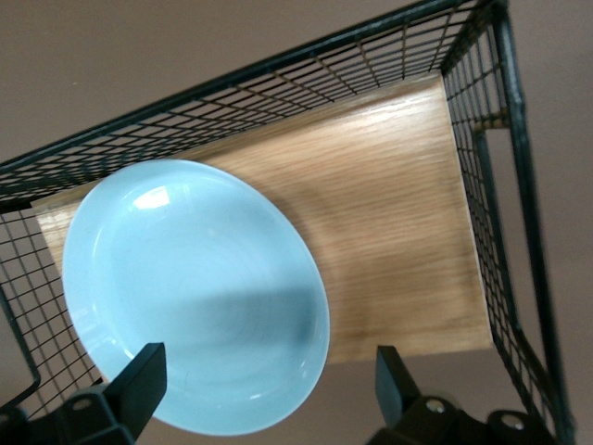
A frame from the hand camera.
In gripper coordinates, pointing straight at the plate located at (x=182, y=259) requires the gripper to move up.
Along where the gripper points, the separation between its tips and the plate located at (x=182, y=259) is 6.5 centimetres.
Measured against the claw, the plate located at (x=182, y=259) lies left.
